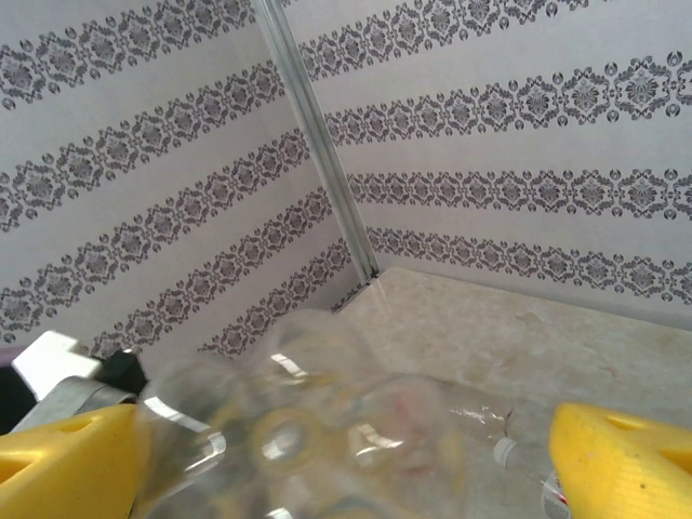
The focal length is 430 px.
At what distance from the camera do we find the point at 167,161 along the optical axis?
706 mm

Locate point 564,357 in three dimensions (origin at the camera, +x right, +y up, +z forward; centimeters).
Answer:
(32.2, -13.7, 62.2)

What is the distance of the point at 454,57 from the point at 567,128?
18.7 cm

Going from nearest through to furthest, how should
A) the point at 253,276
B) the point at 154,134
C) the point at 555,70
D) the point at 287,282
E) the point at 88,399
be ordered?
the point at 88,399, the point at 555,70, the point at 154,134, the point at 253,276, the point at 287,282

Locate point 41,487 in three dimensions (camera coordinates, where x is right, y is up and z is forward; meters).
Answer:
(-0.046, -0.033, 0.063)

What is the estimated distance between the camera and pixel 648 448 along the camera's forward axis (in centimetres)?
6.9

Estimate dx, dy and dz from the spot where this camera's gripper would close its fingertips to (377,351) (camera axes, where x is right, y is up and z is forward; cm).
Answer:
(5.7, -12.4, 68.0)

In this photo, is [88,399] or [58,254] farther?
[58,254]

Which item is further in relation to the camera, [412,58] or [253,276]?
[253,276]

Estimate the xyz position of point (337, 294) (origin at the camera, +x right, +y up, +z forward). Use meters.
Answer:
(-0.020, -0.073, 1.015)

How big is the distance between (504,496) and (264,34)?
2.724ft

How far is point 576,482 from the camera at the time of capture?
0.085m

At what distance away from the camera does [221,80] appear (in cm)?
74.7

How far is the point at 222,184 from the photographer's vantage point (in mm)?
778

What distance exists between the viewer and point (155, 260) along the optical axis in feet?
2.355

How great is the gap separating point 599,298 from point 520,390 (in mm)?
212

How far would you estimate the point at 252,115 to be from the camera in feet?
2.613

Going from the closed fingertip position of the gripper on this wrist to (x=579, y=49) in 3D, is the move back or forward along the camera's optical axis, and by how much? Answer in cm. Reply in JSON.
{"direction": "forward", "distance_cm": 40.8}

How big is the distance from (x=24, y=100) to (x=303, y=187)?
1.579 ft

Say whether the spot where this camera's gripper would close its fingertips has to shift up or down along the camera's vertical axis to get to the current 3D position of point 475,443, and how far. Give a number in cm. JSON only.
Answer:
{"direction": "down", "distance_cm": 20.2}

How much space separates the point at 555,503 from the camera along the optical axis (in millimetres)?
418

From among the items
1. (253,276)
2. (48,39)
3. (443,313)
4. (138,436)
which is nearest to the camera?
(138,436)

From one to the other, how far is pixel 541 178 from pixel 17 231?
75.2cm

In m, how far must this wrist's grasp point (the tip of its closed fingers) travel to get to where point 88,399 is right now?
0.084

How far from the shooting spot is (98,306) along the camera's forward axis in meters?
0.670

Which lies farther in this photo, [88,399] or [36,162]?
[36,162]

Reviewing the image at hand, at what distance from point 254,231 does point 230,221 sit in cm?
5.6
